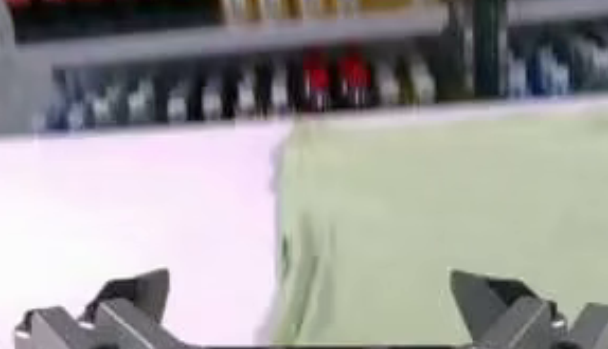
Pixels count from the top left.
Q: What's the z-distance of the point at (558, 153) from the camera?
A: 47.8cm.
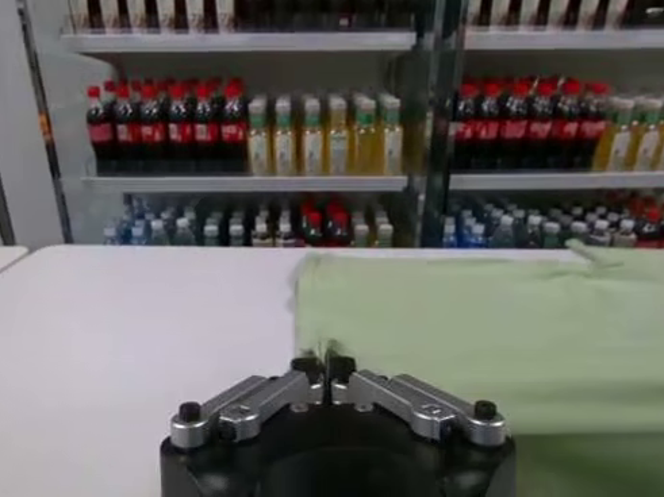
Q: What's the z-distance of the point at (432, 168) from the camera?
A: 114.2cm.
